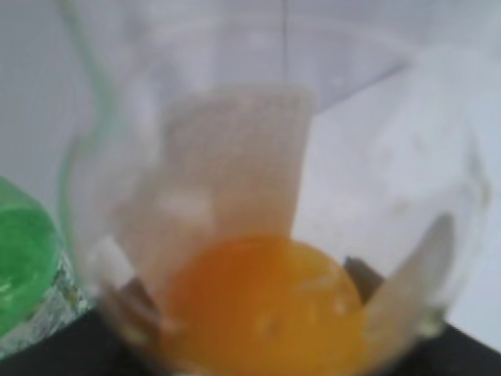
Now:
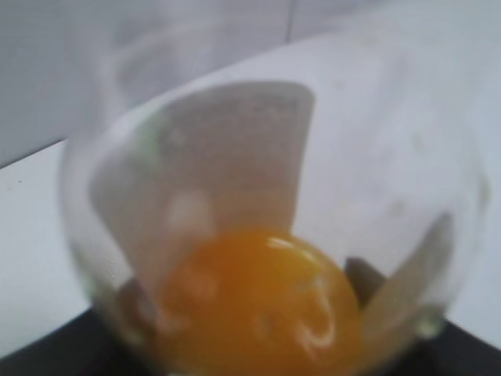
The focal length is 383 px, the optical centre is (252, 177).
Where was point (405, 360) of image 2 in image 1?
on the gripper
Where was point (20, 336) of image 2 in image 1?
hidden
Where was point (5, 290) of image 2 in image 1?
hidden
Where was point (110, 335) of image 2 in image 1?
on the gripper
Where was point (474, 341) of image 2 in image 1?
on the gripper
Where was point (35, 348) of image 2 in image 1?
on the gripper
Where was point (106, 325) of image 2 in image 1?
on the gripper
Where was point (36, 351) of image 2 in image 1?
on the gripper
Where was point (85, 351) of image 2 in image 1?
on the gripper
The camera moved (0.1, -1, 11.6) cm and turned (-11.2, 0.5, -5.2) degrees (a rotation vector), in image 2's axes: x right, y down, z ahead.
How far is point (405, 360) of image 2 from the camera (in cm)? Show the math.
Match in image 1: it moves with the camera, so can't triangulate
Estimated depth ≈ 7.2 cm
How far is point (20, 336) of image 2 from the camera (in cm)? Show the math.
Match in image 1: hidden, so can't triangulate
Estimated depth ≈ 17.2 cm
